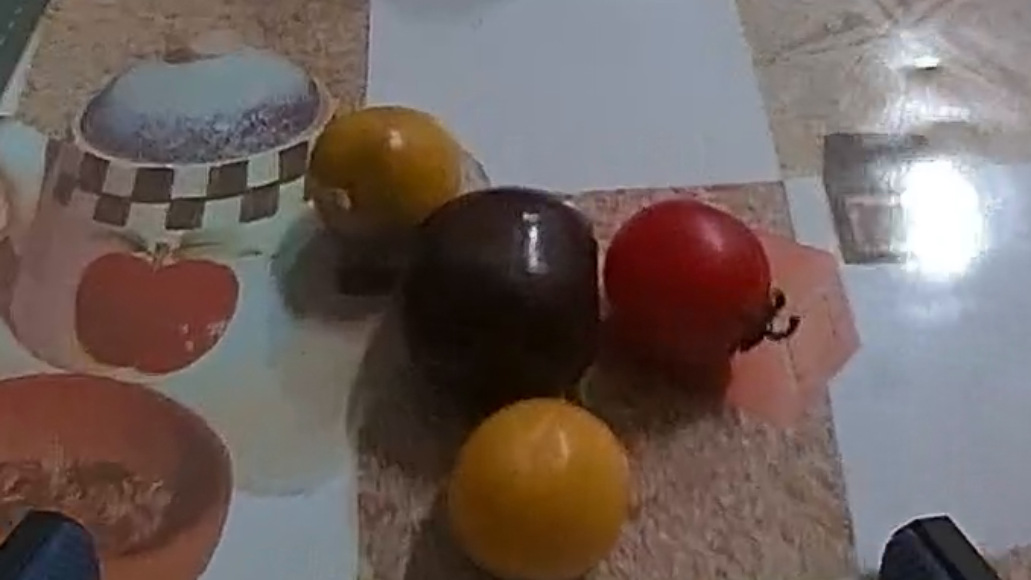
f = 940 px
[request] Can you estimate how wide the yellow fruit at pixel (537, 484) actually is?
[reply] 2.0 cm
